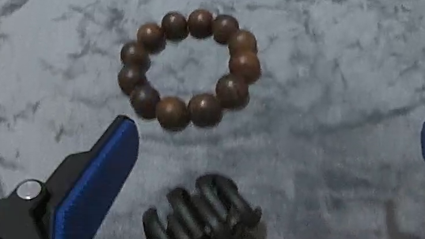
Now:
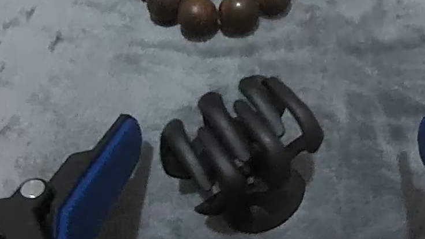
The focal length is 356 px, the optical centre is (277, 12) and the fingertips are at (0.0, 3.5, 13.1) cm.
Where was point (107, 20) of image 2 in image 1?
[100, 115]
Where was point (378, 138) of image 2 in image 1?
[321, 208]
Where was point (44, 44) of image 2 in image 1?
[50, 136]
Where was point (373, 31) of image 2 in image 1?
[320, 117]
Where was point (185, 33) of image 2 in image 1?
[162, 125]
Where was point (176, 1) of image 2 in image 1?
[153, 101]
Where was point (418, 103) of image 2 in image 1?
[358, 177]
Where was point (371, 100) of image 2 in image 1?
[316, 177]
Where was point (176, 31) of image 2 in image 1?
[155, 124]
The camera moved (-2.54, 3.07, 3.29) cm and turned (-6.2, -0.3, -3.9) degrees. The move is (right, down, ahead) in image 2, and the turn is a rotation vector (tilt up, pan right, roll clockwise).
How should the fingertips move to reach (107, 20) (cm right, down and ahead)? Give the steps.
Match in image 1: (100, 115)
Lens distortion: too large to triangulate
Depth by eye ≈ 16.8 cm
Right of the camera ≈ -8.7 cm
Down from the camera ≈ 0.4 cm
From the fingertips = (right, down, depth) − fingertips = (-8.7, 0.4, 16.8) − (0.0, 3.5, 13.1) = (-8.7, -3.1, 3.7) cm
Would the fingertips close on that exact spot? no
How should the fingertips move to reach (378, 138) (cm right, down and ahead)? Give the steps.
Match in image 1: (321, 208)
Lens distortion: significant, but it mostly cancels in the depth
With the camera's turn undone = (321, 208) rotated by (6.2, 0.3, 3.9) degrees = (309, 163)
Disparity in x = 309 − 378 = -69 px
Pixels from centre = 309 − 277 = 32 px
Depth = (focal length × move right − pixels from centre × move ahead) ÷ disparity = (356 × (-2.54) − 32 × 3.29) ÷ (-69) = (-904.24 − 105.28) ÷ (-69) = -1009.52 ÷ (-69) = 14.6 cm
Right of the camera ≈ 4.5 cm
Down from the camera ≈ 5.6 cm
From the fingertips = (right, down, depth) − fingertips = (4.5, 5.6, 14.6) − (0.0, 3.5, 13.1) = (4.5, 2.1, 1.5) cm
Would the fingertips close on that exact spot? no
